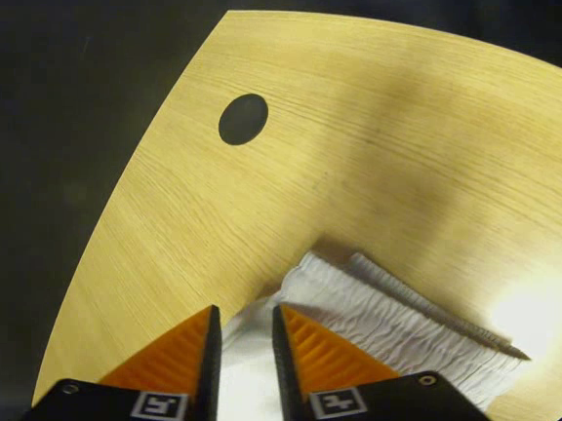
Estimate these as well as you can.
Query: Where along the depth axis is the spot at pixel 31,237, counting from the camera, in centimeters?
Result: About 28 centimeters
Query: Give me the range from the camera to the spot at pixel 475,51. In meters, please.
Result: About 0.18 meters
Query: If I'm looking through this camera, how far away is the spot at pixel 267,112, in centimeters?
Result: About 27 centimeters
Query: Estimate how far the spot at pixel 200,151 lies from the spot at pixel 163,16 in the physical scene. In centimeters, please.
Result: About 19 centimeters
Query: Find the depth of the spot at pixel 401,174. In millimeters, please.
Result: About 199 millimeters
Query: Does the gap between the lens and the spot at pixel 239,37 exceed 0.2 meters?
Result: Yes
